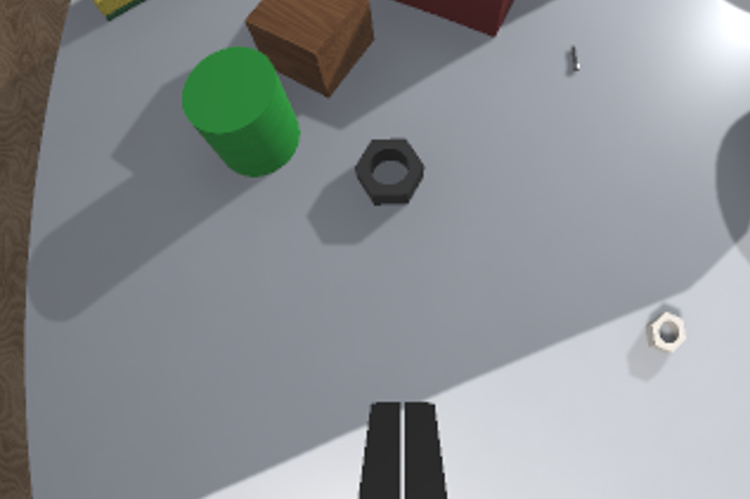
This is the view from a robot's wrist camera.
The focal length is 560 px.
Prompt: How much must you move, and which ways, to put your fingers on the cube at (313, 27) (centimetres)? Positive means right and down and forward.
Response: [-4.7, -8.3, 20.5]

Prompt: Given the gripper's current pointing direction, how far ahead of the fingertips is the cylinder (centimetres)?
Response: 16.4

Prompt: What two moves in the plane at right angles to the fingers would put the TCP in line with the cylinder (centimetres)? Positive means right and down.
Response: [-7.7, -4.5]

